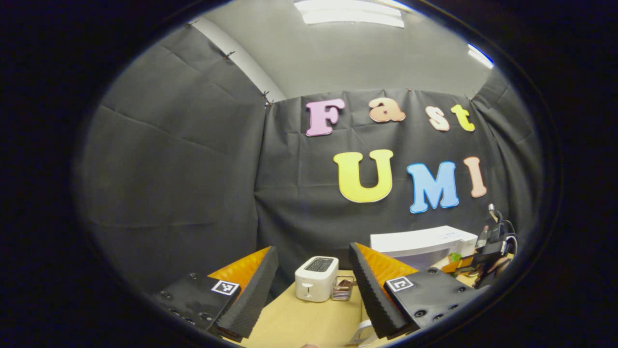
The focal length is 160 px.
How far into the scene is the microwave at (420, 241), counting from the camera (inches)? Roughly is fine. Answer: 17
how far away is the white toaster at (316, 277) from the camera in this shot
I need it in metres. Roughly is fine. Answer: 0.42
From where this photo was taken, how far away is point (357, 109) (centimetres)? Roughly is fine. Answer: 99
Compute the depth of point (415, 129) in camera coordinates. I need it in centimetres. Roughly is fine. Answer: 81
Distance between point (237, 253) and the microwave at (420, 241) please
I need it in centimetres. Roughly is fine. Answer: 86
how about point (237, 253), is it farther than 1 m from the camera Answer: Nope.
